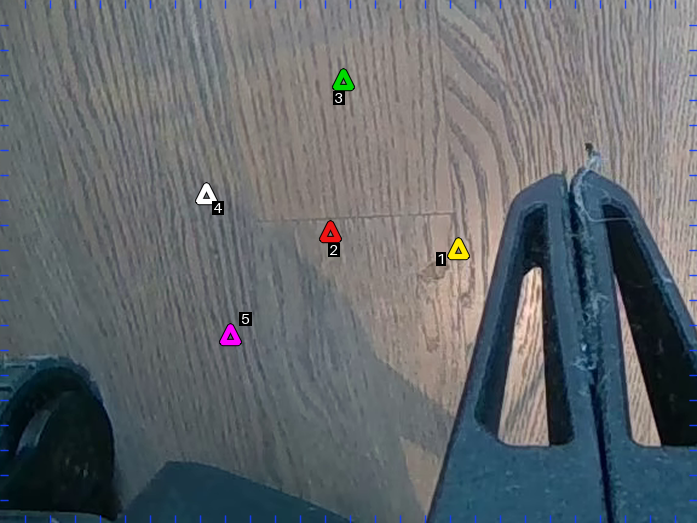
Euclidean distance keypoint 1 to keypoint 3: 125 mm
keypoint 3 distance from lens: 459 mm
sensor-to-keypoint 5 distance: 554 mm
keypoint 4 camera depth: 511 mm
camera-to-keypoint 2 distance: 504 mm
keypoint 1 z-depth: 490 mm
